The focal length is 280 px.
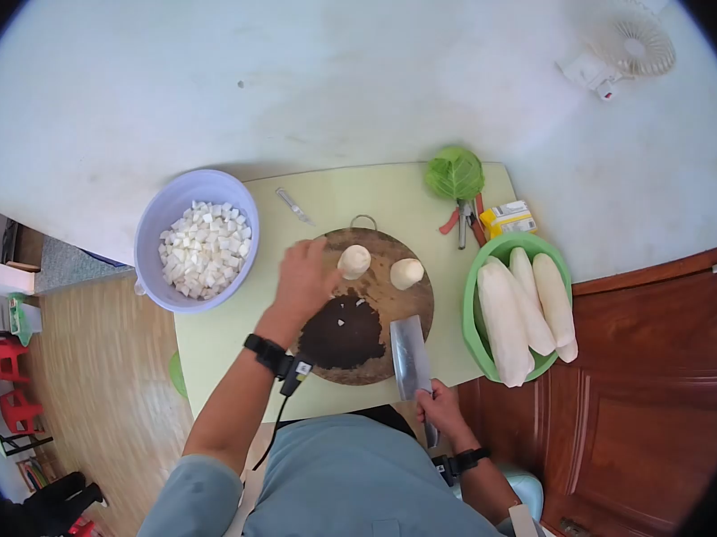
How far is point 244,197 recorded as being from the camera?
0.513 metres

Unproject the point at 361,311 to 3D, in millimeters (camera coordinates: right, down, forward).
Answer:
(6, 90, 571)

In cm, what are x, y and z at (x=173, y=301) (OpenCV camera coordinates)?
(-39.1, 7.1, 48.8)

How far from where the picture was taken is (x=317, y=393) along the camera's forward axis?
26.82 inches

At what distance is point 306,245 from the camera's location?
17.05 inches

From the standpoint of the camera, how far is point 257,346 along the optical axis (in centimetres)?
34.3

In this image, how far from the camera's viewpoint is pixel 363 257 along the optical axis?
50.2 centimetres

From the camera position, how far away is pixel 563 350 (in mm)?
463

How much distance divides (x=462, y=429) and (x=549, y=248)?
0.452 m

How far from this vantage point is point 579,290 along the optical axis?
51.1 centimetres

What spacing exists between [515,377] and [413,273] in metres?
0.293

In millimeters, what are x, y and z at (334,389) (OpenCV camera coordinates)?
(-63, 318, 673)

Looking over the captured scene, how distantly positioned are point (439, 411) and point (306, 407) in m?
0.397

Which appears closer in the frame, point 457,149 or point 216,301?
point 216,301

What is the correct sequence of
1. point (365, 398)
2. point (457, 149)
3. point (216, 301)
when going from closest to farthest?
point (216, 301)
point (457, 149)
point (365, 398)

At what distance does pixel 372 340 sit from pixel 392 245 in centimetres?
21.0

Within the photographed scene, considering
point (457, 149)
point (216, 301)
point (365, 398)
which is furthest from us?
point (365, 398)

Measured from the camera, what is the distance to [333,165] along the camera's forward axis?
1.824ft

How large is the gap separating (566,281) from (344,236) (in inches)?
21.67

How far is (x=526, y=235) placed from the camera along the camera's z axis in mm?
549

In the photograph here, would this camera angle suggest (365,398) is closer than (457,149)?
No

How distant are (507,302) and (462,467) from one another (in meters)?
0.315
